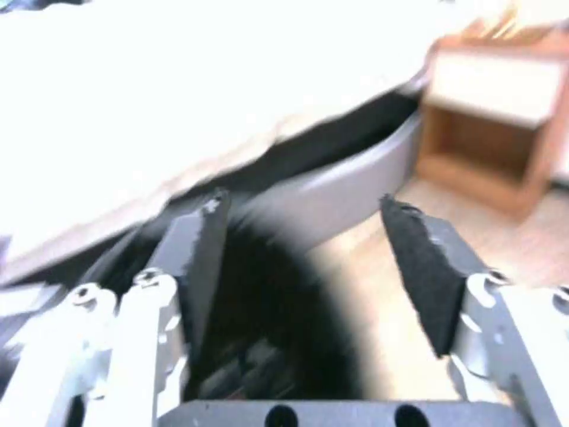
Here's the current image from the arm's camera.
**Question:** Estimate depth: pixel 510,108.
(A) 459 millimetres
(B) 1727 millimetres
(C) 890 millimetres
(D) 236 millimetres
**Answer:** C

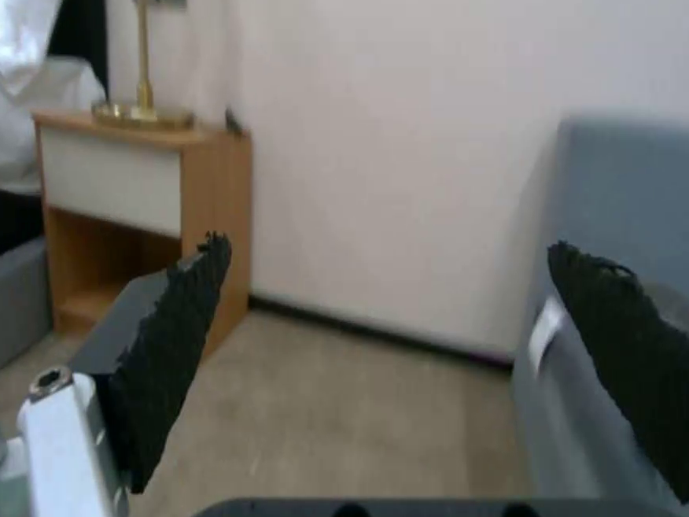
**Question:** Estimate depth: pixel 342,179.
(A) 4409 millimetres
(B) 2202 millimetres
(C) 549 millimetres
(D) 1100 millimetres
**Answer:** D

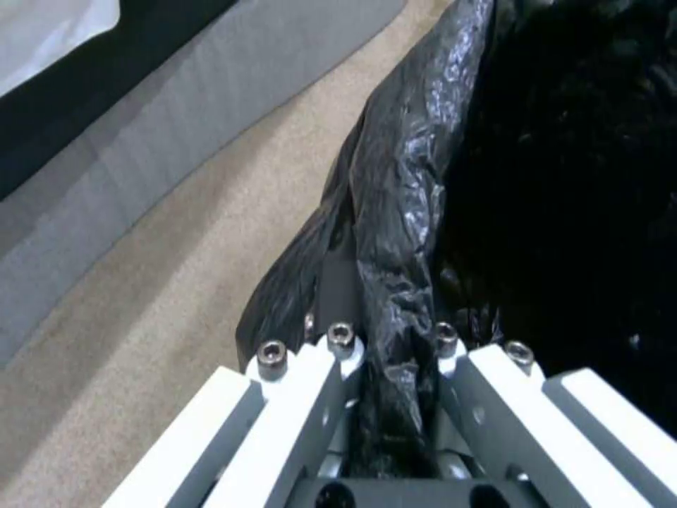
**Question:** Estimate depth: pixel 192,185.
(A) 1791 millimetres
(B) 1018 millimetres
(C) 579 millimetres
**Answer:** C

